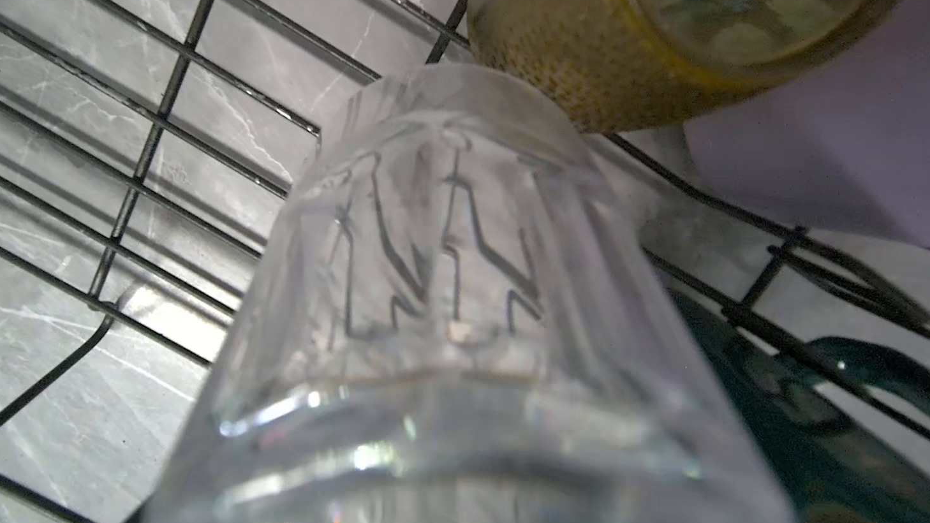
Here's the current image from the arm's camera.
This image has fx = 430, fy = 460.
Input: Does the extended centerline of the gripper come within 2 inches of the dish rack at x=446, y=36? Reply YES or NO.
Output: NO
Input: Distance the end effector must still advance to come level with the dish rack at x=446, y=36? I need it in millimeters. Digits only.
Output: 116
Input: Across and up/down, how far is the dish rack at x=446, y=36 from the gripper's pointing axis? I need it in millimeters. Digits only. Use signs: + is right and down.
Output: (19, -68)
